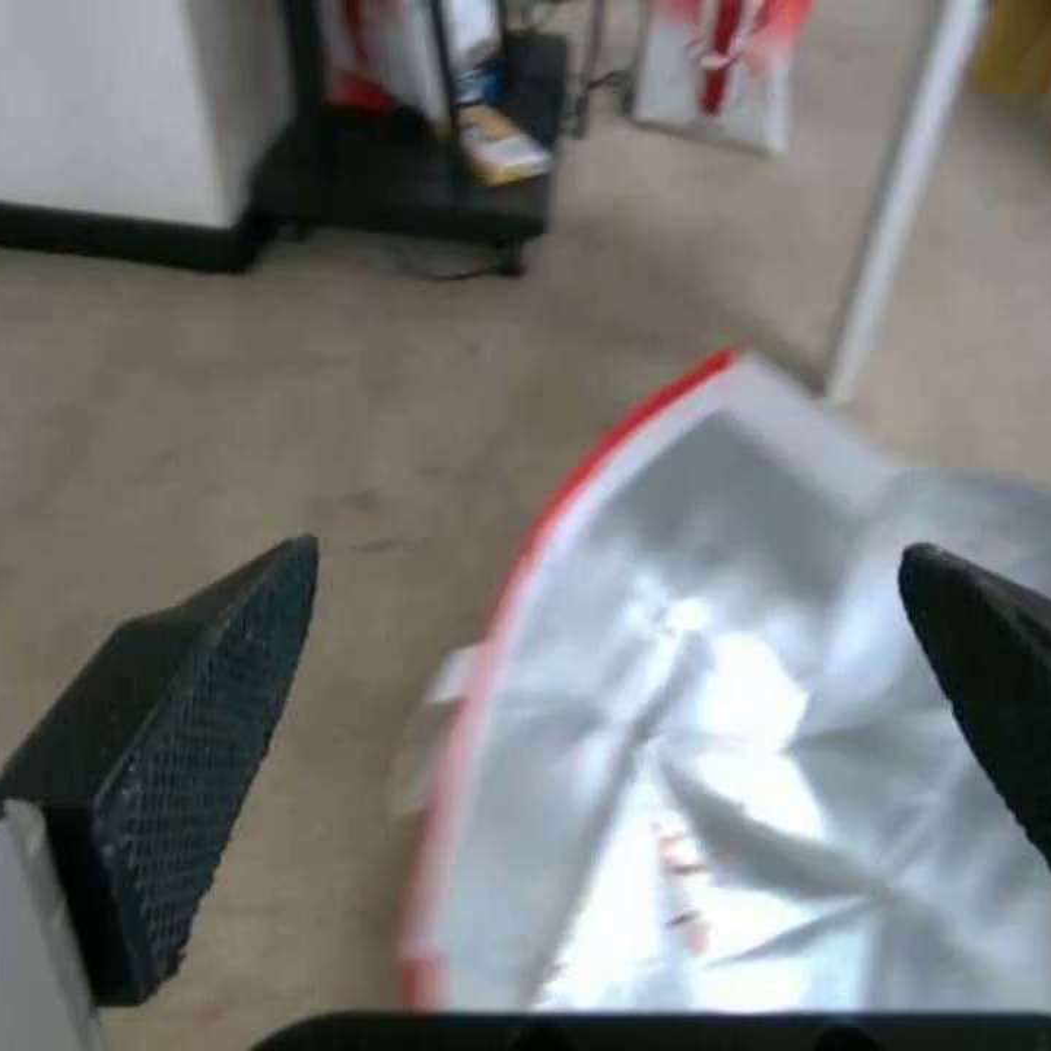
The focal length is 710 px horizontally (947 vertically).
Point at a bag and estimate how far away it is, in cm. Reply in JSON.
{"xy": [715, 56], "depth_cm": 128.4}
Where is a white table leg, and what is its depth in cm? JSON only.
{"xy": [934, 92], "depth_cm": 68.7}
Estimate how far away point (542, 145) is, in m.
1.093
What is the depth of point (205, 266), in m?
0.953
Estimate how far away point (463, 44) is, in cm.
103.0
